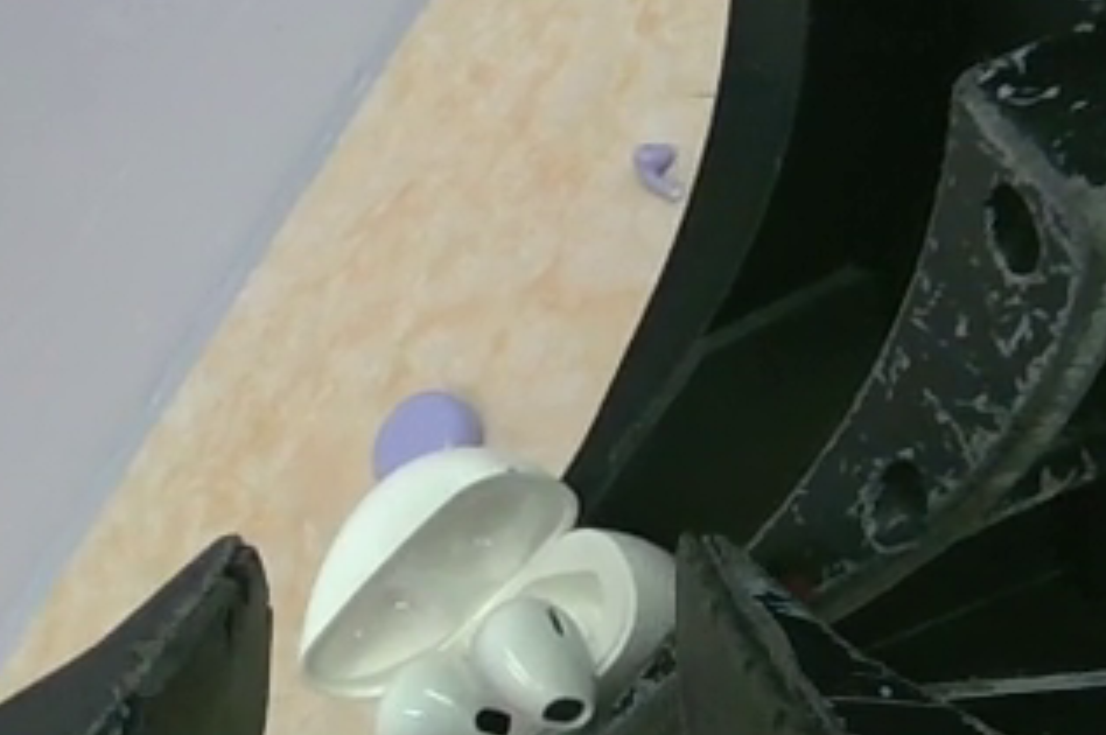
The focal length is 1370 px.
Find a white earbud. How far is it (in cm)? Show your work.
Pixel: (533, 659)
Opposite edges: (488, 614), (589, 715)
Apparent size = √((589 - 488)² + (715 - 614)²) = 143 px
True size ≈ 1.7 cm
Depth = focal length × true size / apparent size = 1370 × 1.7 / 143 = 16.3 cm
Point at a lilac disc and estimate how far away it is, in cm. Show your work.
Pixel: (432, 421)
Opposite edges: (375, 443), (471, 410)
Apparent size = √((471 - 375)² + (443 - 410)²) = 102 px
True size ≈ 4.5 cm
Depth = focal length × true size / apparent size = 1370 × 4.5 / 102 = 60.4 cm
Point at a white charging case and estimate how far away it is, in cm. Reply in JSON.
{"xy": [463, 533], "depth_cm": 17.3}
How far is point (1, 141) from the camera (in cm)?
66.2
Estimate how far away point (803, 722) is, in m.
0.094
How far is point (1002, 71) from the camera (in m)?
0.106
